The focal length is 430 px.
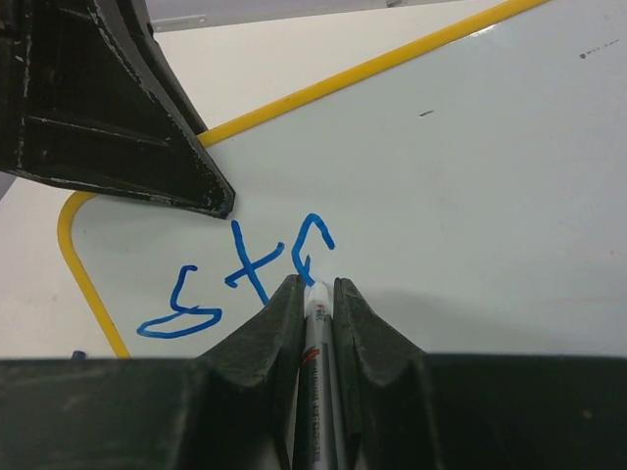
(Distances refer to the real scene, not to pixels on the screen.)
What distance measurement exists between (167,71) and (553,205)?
0.176 meters

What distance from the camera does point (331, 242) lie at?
0.618 feet

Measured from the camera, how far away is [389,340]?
8.7 centimetres

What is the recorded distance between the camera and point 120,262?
0.647 ft

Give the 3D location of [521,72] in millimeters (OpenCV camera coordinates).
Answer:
(83, -65, 166)

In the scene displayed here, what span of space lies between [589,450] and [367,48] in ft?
1.766

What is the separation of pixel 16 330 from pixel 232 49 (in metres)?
0.449

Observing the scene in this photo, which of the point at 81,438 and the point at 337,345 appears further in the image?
the point at 337,345

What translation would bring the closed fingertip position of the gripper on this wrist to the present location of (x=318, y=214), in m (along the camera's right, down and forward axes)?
(0.001, -0.027, 0.037)

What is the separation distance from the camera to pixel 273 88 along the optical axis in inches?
20.95

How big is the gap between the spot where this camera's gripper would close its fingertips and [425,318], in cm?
7.1

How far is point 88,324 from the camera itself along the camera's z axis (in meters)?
0.449

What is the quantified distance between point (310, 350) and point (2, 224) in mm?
653

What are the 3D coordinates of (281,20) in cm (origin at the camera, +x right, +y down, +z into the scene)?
(-4.4, -30.5, 60.2)

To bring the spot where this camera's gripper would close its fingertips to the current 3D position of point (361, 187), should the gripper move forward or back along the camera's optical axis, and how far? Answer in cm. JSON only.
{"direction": "forward", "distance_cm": 3.3}

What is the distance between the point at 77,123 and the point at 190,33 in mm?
590

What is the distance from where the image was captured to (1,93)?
5.82 inches

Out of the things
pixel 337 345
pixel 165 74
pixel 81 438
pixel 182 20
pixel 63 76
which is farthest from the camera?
pixel 182 20

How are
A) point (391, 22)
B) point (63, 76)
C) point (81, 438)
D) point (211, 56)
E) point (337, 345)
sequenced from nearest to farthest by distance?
point (81, 438), point (337, 345), point (63, 76), point (391, 22), point (211, 56)

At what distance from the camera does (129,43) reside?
0.518 feet

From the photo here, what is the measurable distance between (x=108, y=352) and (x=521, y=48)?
0.426m

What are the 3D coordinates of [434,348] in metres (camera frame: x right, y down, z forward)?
(0.055, 0.051, 0.190)

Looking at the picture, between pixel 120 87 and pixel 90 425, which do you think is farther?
pixel 120 87

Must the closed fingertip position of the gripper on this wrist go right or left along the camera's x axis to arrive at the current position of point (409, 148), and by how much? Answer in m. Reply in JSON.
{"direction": "right", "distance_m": 0.039}

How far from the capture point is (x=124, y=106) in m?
0.164

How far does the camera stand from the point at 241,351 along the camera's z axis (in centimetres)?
8.2

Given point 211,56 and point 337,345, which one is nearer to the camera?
point 337,345
